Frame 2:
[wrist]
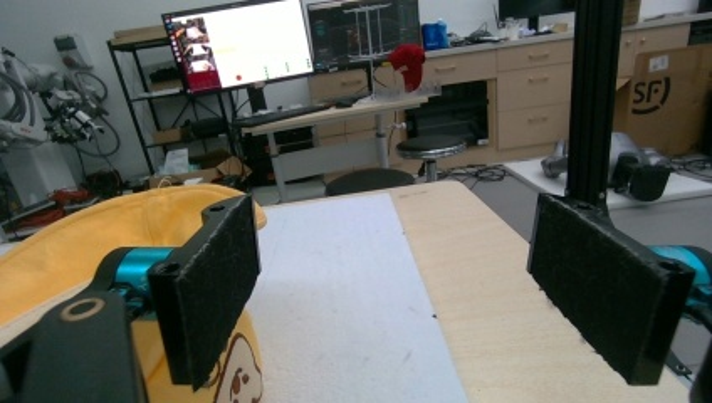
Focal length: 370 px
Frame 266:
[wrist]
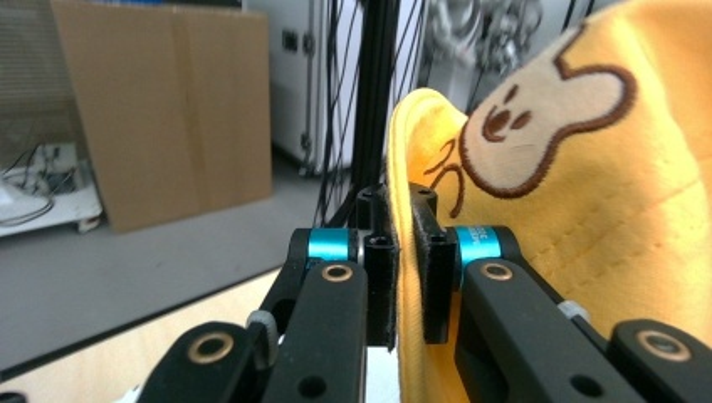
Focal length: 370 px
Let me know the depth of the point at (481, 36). 9 feet.
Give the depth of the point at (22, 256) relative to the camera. 5 feet.
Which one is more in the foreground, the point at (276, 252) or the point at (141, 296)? The point at (141, 296).
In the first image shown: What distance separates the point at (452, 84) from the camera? 9 feet.
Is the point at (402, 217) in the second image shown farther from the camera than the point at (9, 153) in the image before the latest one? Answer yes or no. No.
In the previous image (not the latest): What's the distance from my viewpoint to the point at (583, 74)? 3 feet.
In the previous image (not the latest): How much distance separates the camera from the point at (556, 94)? 9 feet.
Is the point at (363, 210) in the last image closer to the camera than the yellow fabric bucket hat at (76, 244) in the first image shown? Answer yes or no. Yes.
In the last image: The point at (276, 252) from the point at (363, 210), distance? 5 feet.
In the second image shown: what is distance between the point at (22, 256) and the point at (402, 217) 6 feet.
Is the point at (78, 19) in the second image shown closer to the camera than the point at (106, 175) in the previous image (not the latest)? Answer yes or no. Yes.
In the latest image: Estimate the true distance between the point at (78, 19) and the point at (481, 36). 8 feet.
